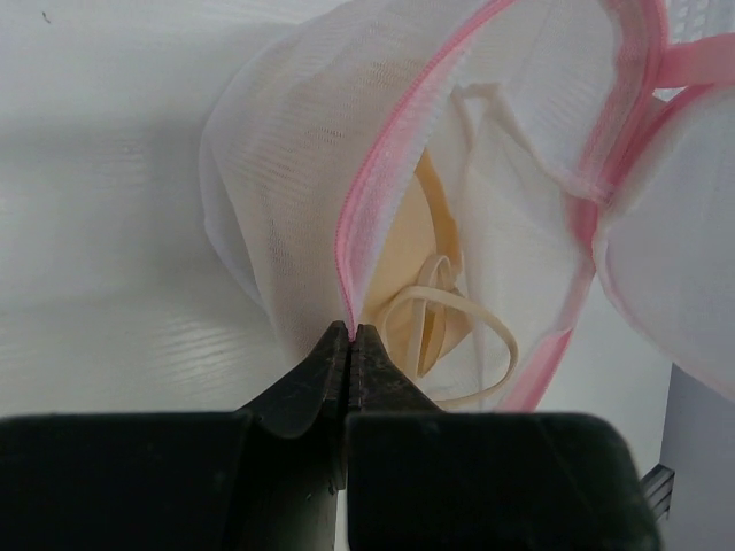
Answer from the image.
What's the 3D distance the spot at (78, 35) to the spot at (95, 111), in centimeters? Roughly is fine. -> 3
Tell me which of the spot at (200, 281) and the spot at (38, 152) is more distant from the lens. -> spot at (200, 281)
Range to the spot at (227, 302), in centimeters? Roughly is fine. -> 22
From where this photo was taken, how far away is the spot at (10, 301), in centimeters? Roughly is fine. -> 17
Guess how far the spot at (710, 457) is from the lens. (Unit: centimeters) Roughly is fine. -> 63
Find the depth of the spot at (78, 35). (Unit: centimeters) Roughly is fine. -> 17
